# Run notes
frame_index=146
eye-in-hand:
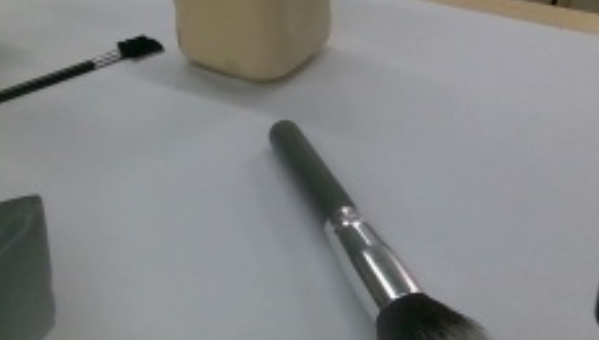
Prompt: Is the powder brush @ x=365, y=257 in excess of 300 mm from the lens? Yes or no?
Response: No

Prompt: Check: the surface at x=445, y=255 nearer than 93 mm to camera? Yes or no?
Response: No

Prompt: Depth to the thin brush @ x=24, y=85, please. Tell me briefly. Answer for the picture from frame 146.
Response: It's roughly 341 mm from the lens.

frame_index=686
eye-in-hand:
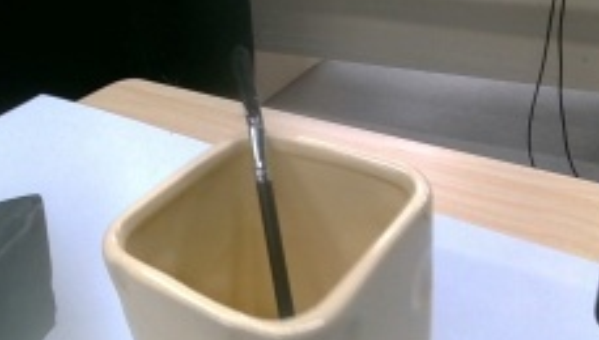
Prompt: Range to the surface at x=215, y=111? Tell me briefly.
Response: 527 mm from the camera.

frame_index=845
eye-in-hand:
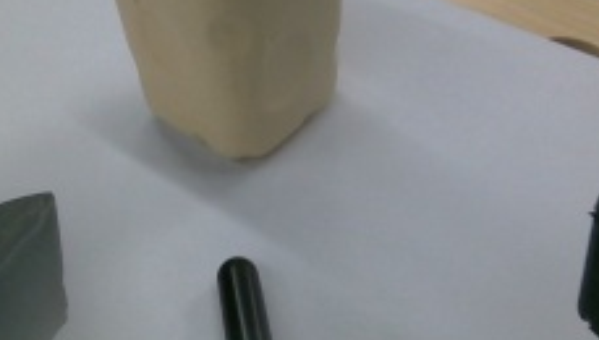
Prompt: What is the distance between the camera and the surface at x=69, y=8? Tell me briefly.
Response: About 371 mm.

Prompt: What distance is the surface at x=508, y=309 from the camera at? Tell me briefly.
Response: 221 mm, roughly.

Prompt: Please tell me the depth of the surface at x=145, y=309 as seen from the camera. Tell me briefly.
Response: 222 mm or so.

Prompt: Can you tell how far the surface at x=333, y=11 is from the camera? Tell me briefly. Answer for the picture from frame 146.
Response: Estimated at 436 mm.

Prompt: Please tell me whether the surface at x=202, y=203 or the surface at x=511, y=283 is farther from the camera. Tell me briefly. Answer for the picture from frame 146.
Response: The surface at x=202, y=203.

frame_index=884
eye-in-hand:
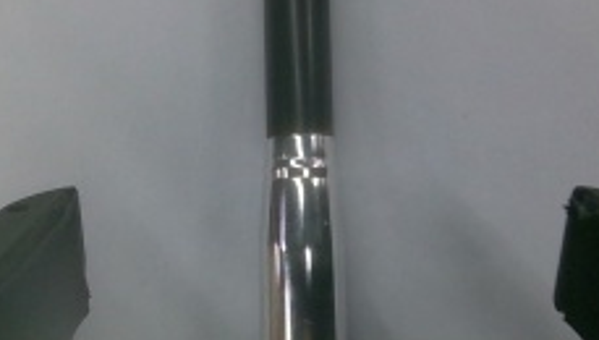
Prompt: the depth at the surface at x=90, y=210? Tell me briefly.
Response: Approximately 157 mm.

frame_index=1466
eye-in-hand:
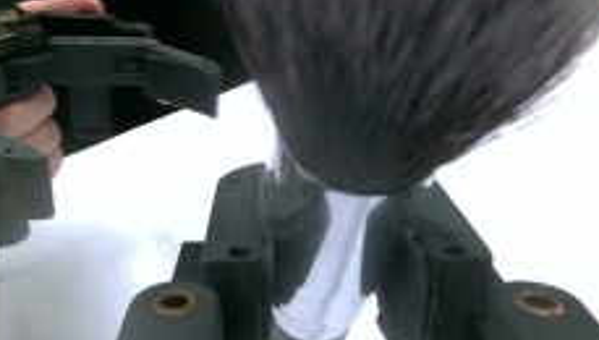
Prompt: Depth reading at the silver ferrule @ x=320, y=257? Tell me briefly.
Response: Roughly 84 mm.

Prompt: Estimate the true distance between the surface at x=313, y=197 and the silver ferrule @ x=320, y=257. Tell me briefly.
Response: Just about 12 mm.

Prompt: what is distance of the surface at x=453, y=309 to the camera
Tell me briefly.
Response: Somewhere near 75 mm.

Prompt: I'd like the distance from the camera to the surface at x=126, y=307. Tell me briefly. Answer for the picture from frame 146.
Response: Approximately 207 mm.

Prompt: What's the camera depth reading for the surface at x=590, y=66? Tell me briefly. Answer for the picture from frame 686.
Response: Roughly 1298 mm from the viewpoint.

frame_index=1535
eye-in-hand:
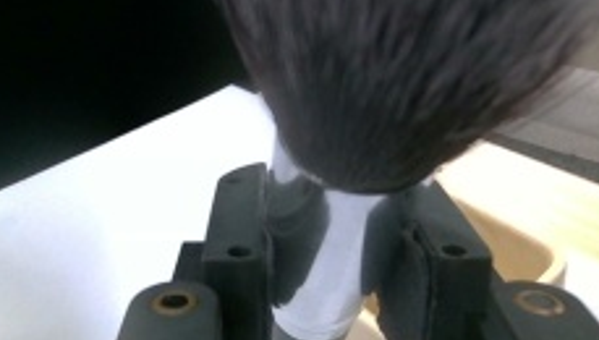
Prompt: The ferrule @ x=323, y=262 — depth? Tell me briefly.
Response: 86 mm.

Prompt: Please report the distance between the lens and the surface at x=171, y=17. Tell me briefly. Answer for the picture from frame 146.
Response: Somewhere near 433 mm.

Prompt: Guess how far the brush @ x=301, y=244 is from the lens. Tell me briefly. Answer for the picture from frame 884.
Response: I'd estimate 132 mm.

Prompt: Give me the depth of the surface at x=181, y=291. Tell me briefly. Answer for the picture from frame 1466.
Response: It's roughly 72 mm from the lens.

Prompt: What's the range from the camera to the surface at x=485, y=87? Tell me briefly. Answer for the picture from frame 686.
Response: Roughly 1796 mm from the viewpoint.

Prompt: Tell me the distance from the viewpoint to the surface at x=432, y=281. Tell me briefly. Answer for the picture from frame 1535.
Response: Roughly 75 mm from the viewpoint.

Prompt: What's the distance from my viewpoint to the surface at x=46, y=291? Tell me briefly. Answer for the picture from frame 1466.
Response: Somewhere near 352 mm.

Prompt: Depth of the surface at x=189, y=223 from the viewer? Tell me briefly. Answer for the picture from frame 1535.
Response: 449 mm, roughly.

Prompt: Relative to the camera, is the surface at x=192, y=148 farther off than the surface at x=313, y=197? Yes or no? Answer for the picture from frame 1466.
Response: Yes

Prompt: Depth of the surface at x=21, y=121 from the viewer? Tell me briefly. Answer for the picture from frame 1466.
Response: The depth is 238 mm.

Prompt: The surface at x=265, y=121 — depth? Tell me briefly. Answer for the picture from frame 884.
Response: The depth is 153 mm.

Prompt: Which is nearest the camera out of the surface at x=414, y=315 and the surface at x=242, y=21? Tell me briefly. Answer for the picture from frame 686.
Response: The surface at x=414, y=315 is closer to the camera.

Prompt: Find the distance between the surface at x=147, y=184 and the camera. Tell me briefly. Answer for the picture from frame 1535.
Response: Estimated at 505 mm.

